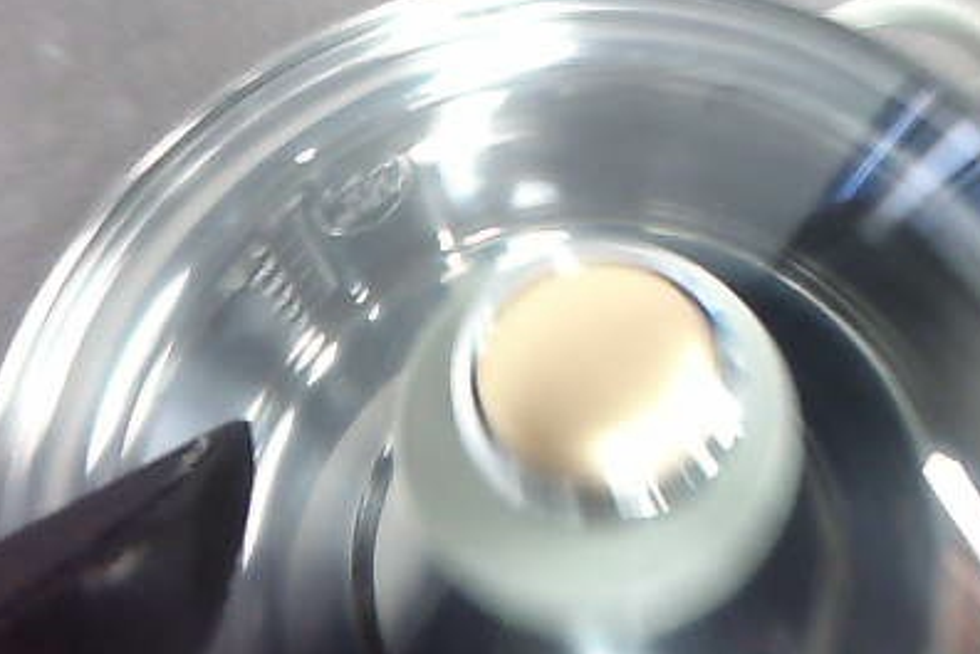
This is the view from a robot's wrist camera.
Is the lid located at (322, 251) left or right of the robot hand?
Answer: Left
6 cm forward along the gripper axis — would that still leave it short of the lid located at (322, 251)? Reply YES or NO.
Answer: YES
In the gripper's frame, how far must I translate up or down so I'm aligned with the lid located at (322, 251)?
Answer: 3.3 cm down
